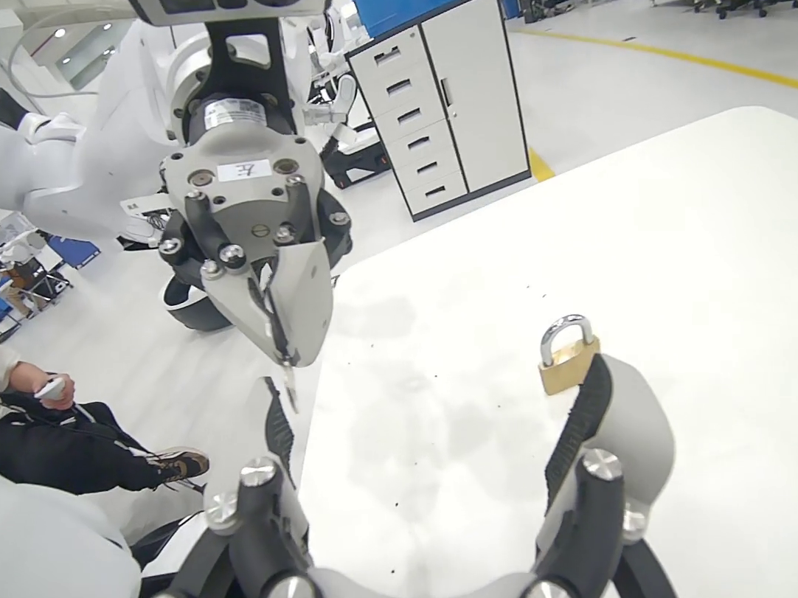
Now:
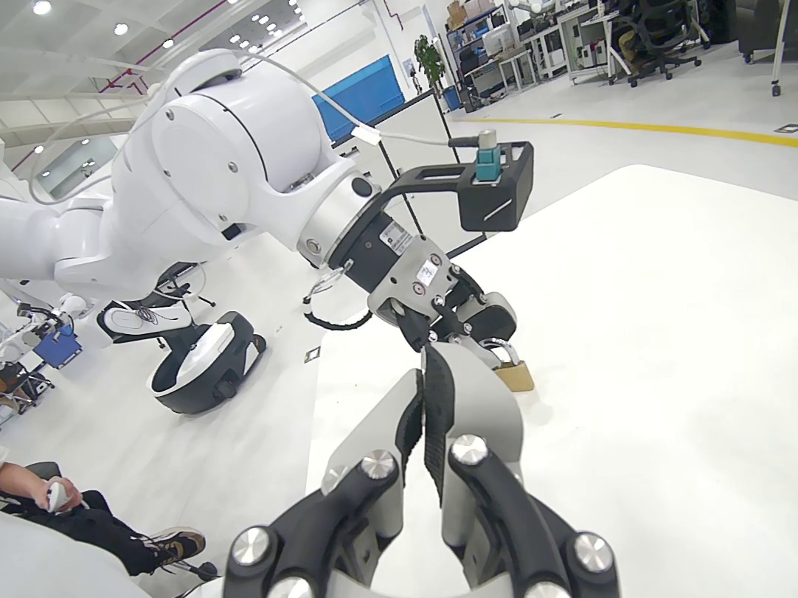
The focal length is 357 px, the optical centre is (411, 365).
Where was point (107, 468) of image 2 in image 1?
[119, 376]
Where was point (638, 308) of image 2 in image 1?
[763, 301]
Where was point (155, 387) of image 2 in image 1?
[168, 300]
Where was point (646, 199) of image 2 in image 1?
[774, 151]
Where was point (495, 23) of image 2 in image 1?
out of view
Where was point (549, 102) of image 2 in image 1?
[621, 22]
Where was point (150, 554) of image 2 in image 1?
[153, 471]
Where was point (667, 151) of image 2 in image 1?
[753, 99]
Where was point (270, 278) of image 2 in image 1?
hidden
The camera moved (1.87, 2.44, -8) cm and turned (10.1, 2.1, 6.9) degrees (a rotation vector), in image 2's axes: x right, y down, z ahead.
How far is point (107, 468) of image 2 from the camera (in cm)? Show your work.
In image 1: (119, 376)
Lens distortion: too large to triangulate
Depth by eye ~ 227.8 cm
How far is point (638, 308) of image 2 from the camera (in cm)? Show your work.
In image 1: (763, 301)
Lens distortion: too large to triangulate
Depth by eye ~ 33.7 cm
